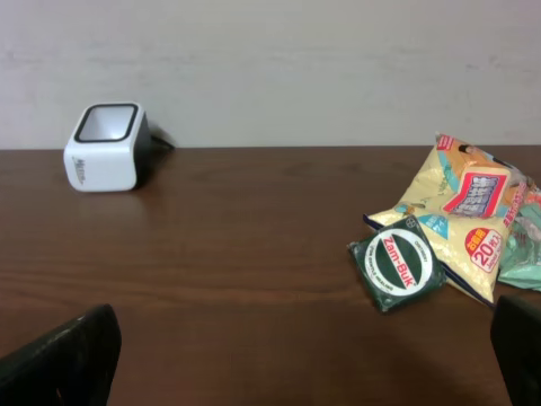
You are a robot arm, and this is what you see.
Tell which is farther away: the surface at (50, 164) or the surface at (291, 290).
the surface at (50, 164)
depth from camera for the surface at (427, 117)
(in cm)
58.2 cm
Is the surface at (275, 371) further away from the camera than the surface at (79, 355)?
yep
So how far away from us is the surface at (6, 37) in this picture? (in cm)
53.7 cm
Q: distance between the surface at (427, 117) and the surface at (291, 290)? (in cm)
40.8 cm
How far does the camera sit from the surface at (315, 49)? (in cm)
52.8 cm
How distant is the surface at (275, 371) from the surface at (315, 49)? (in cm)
43.9 cm
